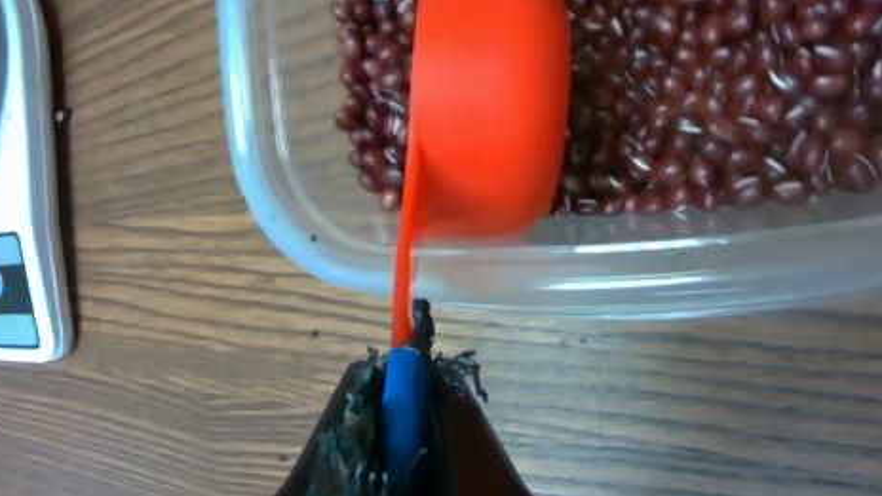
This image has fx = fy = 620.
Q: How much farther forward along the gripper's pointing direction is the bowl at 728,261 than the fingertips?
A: 0.6 inches.
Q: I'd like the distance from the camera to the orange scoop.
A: 4.5 inches.
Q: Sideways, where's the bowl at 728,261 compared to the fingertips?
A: Right: 2.0 inches.
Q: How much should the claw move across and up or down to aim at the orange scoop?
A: Right: 0.5 inches, up: 1.8 inches.
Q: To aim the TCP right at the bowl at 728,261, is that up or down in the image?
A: Up.
